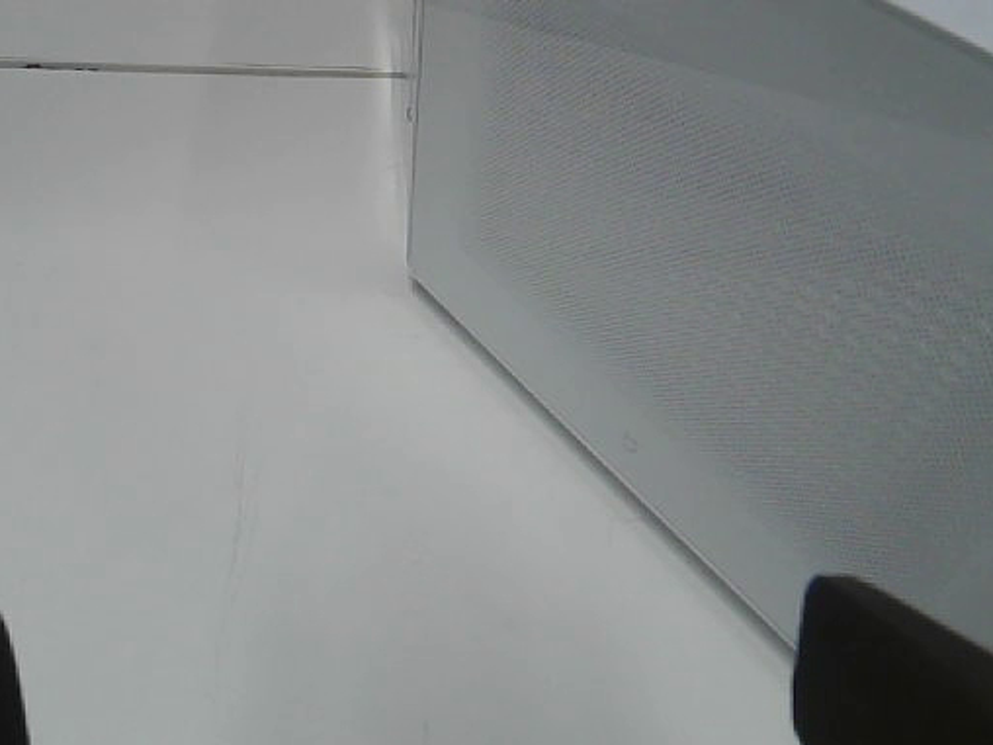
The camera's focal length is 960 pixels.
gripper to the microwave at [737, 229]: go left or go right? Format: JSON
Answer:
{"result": "right"}
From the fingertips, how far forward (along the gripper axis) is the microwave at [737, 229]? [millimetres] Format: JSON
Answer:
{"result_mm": 238}
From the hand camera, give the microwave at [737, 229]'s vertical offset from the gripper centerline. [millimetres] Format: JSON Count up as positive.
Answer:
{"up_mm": 17}
